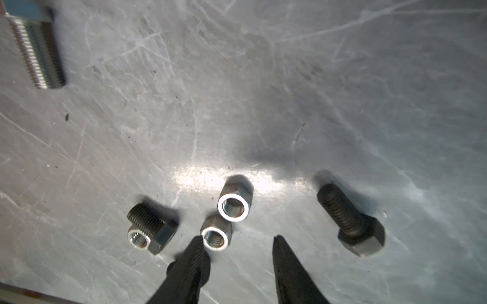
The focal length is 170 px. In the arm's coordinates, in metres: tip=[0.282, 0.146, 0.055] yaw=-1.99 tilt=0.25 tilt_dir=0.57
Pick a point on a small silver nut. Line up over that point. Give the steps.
Small silver nut: at (234, 205)
Spot straight below the gripper: (245, 206)
Gap right in the picture ≈ -0.010 m
Gap up in the picture ≈ -0.005 m
Picture right, in the arm's axes = (cos(yaw), sin(yaw)) = (cos(-1.99), sin(-1.99)) = (-0.407, -0.913)
Picture up, in the arm's axes = (-sin(yaw), cos(yaw)) = (0.913, -0.407)
Move = gap right · picture right + gap up · picture up = -0.010 · (-0.407, -0.913) + (-0.005) · (0.913, -0.407) = (0.000, 0.011) m
New position = tip + move = (0.282, 0.146) + (0.000, 0.011) = (0.282, 0.157) m
Distance to move = √(0.000² + 0.011²) = 0.011 m
Already lined up (within 0.02 m)? 0.011 < 0.02, so yes
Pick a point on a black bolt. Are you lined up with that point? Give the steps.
Black bolt: at (141, 215)
Spot straight below the gripper: (245, 206)
Gap right in the picture ≈ -0.089 m
Gap up in the picture ≈ -0.020 m
Picture right, in the arm's axes = (cos(yaw), sin(yaw)) = (cos(-1.99), sin(-1.99)) = (-0.407, -0.913)
Picture up, in the arm's axes = (-sin(yaw), cos(yaw)) = (0.913, -0.407)
Move = gap right · picture right + gap up · picture up = -0.089 · (-0.407, -0.913) + (-0.020) · (0.913, -0.407) = (0.018, 0.089) m
New position = tip + move = (0.282, 0.146) + (0.018, 0.089) = (0.300, 0.235) m
Distance to move = √(0.018² + 0.089²) = 0.091 m
Lined up (within 0.02 m)? 0.091 ≥ 0.02, so no
